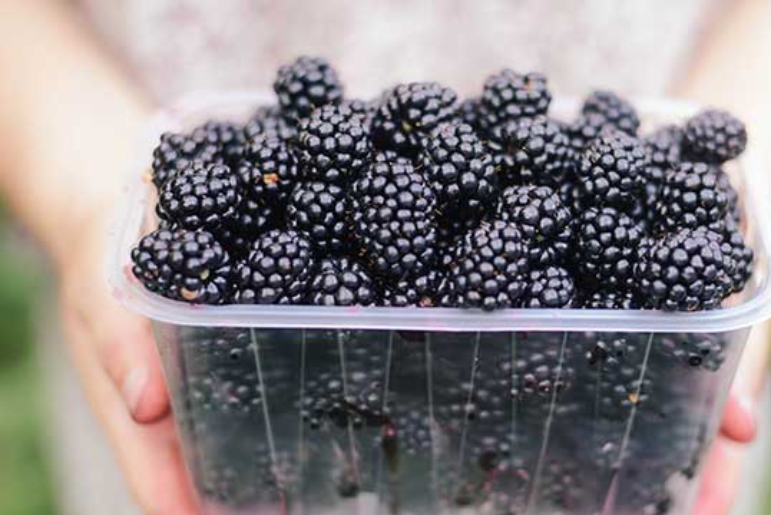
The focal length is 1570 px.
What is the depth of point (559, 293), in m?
0.421
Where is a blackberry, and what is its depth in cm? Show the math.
Position in the image: (396, 224)
Opposite edges: (390, 177), (403, 277)
Apparent size = √((403 - 390)² + (277 - 177)²) = 101 px
Real size ≈ 2.7 cm
Distance = focal length · real size / apparent size = 1570 · 2.7 / 101 = 42.0 cm
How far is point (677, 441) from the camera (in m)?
0.459
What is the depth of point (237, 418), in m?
0.446
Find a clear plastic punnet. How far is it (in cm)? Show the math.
Position in the image: (447, 392)
Opposite edges: (172, 386), (722, 403)
Apparent size = √((722 - 172)² + (403 - 386)²) = 550 px
Real size ≈ 15.7 cm
Distance = focal length · real size / apparent size = 1570 · 15.7 / 550 = 44.8 cm
